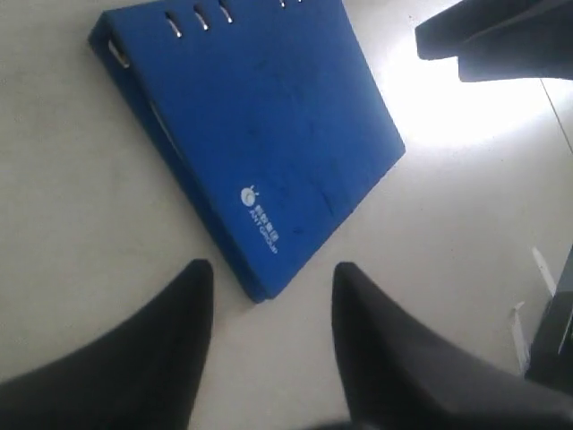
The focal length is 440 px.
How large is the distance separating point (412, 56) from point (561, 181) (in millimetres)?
324

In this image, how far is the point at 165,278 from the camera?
198 millimetres

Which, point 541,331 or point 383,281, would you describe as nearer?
point 383,281

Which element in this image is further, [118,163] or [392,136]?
[392,136]

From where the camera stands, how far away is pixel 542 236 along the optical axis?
1.618 feet

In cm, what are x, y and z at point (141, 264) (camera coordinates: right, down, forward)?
(-6.2, 3.0, 19.1)

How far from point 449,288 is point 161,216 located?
0.790 feet

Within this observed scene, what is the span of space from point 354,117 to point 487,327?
21.3 centimetres

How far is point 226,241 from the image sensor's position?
208 millimetres

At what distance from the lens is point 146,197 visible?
0.665ft

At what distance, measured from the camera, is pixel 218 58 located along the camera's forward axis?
0.713 feet

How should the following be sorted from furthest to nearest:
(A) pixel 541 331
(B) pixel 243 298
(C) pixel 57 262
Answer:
(A) pixel 541 331 > (B) pixel 243 298 > (C) pixel 57 262

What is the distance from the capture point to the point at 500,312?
38.4 centimetres

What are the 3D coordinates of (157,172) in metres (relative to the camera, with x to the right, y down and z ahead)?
(-0.061, -0.011, 0.210)

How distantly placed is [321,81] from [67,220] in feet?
0.542

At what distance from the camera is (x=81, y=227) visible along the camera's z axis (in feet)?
0.588

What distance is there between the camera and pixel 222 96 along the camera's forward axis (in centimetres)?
21.4

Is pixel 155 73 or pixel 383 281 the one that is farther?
pixel 383 281

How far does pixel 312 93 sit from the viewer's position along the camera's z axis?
0.263 m

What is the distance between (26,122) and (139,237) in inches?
2.51

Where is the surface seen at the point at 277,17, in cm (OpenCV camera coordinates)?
(-0.4, -10.2, 25.4)

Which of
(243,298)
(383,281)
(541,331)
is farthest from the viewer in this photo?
(541,331)

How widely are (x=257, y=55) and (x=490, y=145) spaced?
331 millimetres
